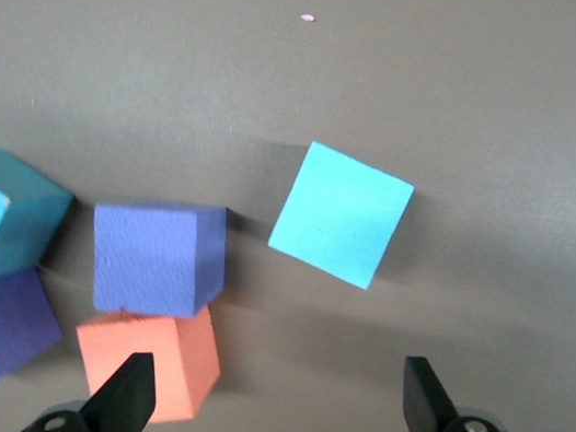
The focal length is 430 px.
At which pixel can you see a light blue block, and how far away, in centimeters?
[342,213], 22.6 centimeters

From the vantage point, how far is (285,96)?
0.918 feet

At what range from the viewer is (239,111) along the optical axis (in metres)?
0.284

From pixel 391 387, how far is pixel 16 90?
331mm

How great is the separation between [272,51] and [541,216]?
0.206m

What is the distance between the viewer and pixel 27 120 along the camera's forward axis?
0.985 ft

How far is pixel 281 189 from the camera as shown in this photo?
0.286 meters

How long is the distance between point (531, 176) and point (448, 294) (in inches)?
3.71

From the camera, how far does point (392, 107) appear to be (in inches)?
10.75

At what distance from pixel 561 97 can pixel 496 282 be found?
0.126 meters

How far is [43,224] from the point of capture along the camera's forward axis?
0.289 metres

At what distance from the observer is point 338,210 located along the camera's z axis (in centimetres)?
22.6

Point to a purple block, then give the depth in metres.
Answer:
(159, 258), 0.238 metres

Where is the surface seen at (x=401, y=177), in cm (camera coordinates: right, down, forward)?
(7.5, -2.5, 27.7)

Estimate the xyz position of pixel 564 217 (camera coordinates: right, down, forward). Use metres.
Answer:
(0.181, 0.001, 0.267)

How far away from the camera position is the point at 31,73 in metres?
0.297
